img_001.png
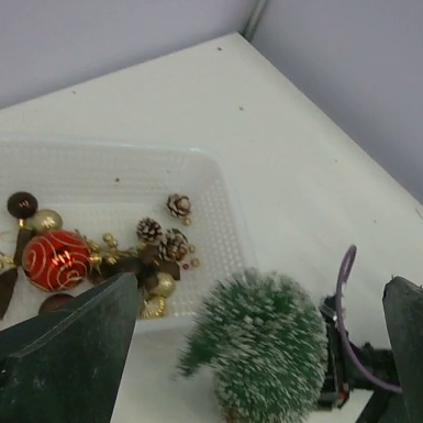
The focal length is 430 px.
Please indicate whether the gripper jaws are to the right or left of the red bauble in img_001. right
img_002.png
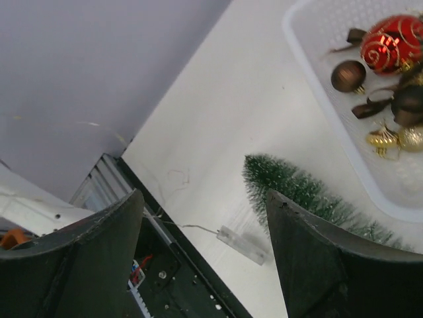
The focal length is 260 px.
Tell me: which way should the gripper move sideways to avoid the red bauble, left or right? left
